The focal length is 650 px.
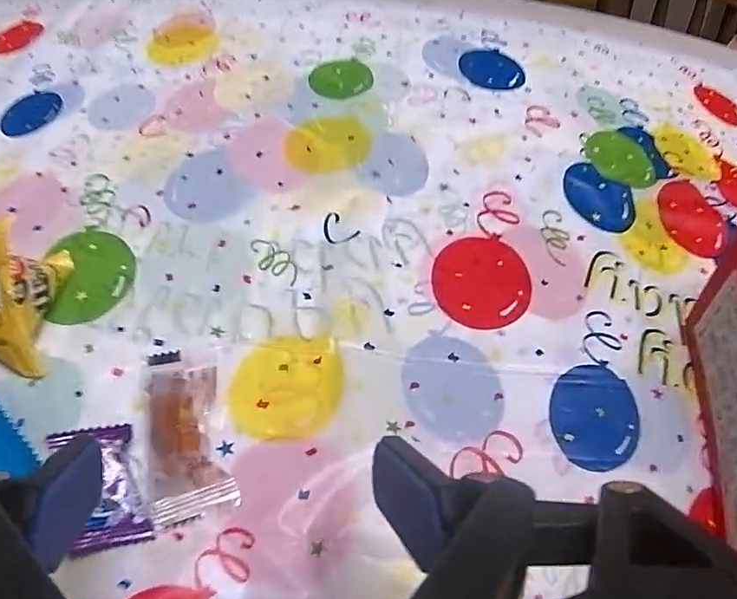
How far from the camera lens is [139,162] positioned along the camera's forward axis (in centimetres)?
29.8

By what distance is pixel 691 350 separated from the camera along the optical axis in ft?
0.831

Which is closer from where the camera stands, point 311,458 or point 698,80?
point 311,458

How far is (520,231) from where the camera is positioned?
0.953 ft

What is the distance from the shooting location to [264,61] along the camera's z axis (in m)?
0.367

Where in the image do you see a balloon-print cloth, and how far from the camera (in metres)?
(341, 244), 0.273 metres

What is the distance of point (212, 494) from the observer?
7.71 inches

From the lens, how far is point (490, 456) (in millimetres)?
217

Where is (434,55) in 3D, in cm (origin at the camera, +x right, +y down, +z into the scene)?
(4.6, -15.3, 39.0)

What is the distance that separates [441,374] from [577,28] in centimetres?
33.8

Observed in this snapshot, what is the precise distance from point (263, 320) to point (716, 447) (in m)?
0.185

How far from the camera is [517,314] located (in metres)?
0.259

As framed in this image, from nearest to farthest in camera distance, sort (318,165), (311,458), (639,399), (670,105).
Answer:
1. (311,458)
2. (639,399)
3. (318,165)
4. (670,105)

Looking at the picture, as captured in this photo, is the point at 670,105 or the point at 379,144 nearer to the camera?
the point at 379,144

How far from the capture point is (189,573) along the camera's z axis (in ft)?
0.585

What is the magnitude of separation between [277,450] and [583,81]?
31.3cm

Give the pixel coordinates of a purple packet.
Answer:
[113,489]

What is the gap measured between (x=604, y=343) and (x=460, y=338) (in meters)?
0.062

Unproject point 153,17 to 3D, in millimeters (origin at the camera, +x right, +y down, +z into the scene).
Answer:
(-142, -196, 399)
